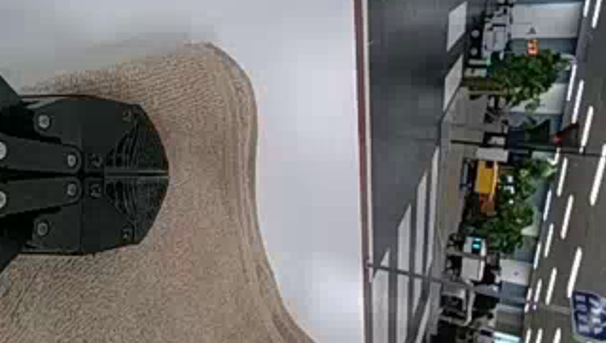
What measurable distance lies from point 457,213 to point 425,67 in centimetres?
493.8

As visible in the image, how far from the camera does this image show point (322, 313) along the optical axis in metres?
0.477

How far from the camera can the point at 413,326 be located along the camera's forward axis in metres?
6.073

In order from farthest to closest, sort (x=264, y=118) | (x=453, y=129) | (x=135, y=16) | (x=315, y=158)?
1. (x=453, y=129)
2. (x=315, y=158)
3. (x=264, y=118)
4. (x=135, y=16)

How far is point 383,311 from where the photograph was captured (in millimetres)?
4352

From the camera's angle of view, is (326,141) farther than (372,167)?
No

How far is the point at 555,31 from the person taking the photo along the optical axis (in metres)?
11.432

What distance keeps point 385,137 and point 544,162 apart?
964.8 centimetres

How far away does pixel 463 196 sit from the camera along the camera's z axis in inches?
367.85

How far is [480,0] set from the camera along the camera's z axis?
8.673 metres

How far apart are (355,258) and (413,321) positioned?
605.8cm

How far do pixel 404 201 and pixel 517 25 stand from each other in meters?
9.903

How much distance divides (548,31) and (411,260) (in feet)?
31.908

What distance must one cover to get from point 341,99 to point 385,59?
323.2 centimetres

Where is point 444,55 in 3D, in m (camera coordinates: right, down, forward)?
(2.022, -1.659, 5.870)

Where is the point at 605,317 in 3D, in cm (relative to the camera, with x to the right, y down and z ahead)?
(205.1, 99.2, 274.0)

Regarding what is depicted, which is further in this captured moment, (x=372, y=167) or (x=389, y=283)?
(x=389, y=283)

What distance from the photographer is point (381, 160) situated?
374.4 centimetres

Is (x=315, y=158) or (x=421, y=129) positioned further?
(x=421, y=129)

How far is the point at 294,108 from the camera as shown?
35.1cm

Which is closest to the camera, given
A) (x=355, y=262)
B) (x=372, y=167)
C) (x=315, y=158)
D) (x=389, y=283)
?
(x=315, y=158)

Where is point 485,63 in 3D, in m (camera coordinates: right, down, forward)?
(3.785, -2.240, 8.461)

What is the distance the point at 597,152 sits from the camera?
8010mm
